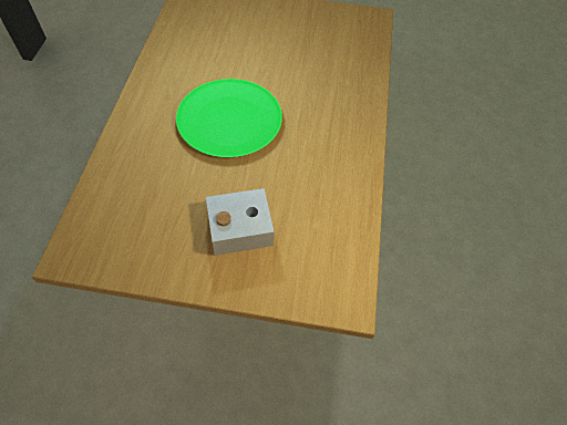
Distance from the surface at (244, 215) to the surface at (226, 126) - 32.2 cm
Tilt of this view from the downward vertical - 32°
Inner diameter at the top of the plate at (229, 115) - 26.7 cm
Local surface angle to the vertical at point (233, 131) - 90°
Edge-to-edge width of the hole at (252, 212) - 2.7 cm
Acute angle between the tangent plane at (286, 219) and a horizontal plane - 0°
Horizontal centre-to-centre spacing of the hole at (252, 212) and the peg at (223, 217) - 6.4 cm
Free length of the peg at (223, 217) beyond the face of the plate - 1.0 cm
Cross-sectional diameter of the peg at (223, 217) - 3.2 cm
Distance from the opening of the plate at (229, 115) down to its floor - 1.9 cm
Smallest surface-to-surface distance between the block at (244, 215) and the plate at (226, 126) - 13.5 cm
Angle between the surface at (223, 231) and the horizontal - 1°
